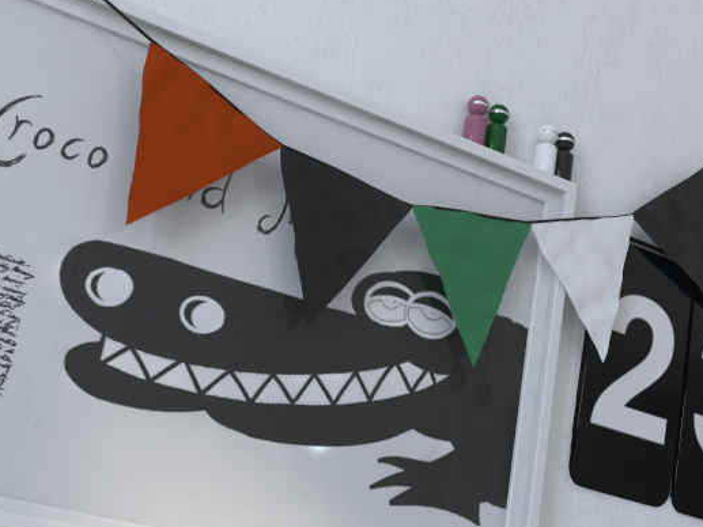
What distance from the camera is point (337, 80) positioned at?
1266 mm

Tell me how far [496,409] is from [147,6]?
542mm

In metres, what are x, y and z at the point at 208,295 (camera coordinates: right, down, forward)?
(-0.13, 0.03, 1.12)

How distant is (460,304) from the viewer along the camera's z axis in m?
1.25

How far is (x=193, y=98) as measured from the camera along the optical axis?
44.1 inches

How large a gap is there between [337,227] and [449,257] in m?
0.14

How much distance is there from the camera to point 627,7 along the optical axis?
4.96 feet

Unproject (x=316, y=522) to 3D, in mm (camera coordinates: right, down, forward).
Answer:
(-33, 244, 1131)

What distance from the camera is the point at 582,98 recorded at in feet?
4.73

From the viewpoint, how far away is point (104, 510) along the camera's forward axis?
3.38ft

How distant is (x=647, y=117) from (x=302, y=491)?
68 centimetres

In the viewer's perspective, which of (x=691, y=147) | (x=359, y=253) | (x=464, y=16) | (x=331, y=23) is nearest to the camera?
(x=359, y=253)

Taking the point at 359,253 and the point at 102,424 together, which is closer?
the point at 102,424

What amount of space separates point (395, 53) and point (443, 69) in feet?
0.21

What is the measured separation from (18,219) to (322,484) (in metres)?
0.38

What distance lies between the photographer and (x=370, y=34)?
4.26ft

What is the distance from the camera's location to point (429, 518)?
120 centimetres

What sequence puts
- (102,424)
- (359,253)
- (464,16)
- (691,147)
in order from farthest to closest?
(691,147) > (464,16) > (359,253) > (102,424)

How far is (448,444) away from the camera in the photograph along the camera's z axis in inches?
48.2

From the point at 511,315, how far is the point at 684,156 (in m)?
0.38

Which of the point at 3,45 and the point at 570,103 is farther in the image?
the point at 570,103

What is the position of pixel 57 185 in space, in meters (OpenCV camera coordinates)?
(-0.26, -0.07, 1.06)

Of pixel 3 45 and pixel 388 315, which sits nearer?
pixel 3 45
